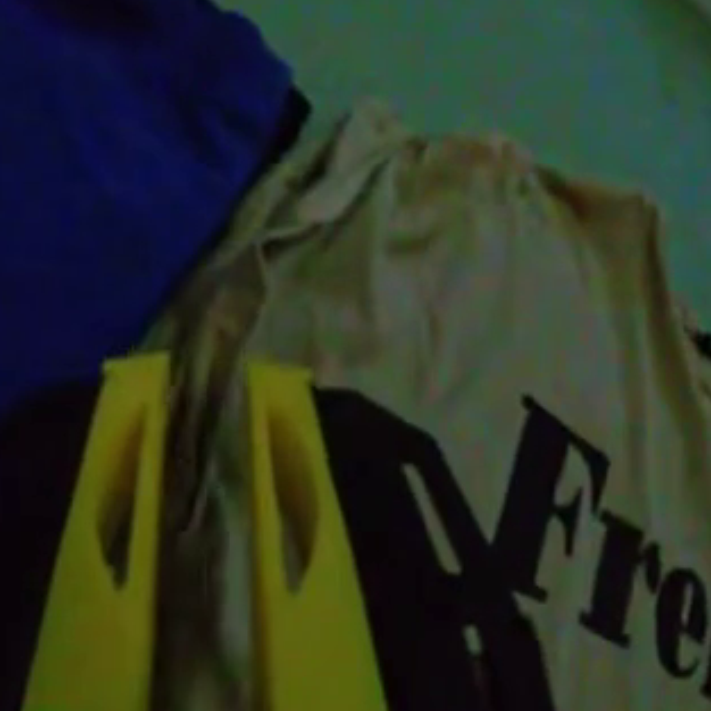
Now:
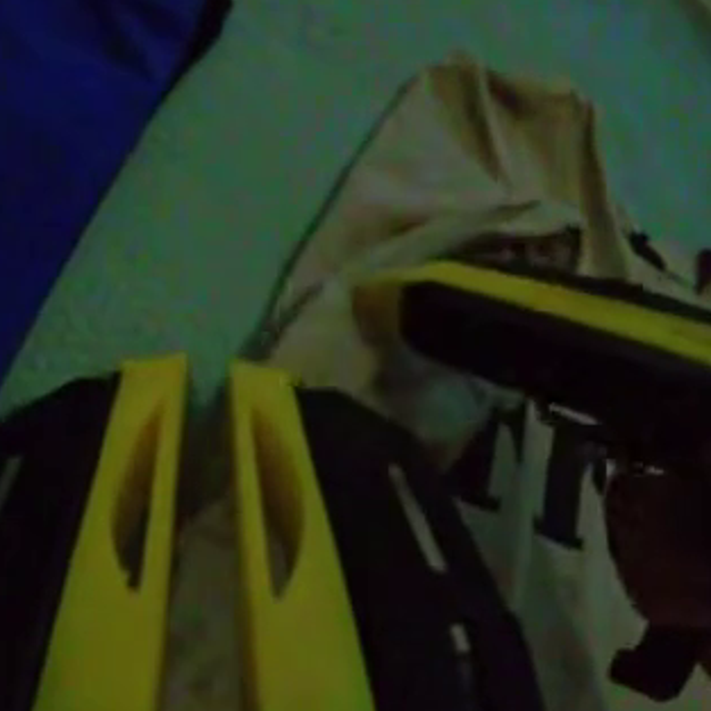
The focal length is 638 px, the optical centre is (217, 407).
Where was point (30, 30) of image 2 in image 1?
[125, 129]
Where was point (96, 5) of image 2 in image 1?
[184, 109]
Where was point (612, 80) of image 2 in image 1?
[684, 182]
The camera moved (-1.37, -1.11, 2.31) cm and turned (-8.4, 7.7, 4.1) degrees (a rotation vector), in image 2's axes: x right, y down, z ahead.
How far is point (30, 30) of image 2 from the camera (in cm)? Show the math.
Match in image 1: (125, 129)
Lens distortion: too large to triangulate
Depth by eye ≈ 24.5 cm
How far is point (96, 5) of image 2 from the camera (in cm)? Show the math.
Match in image 1: (184, 109)
Lens distortion: too large to triangulate
Depth by eye ≈ 26.2 cm
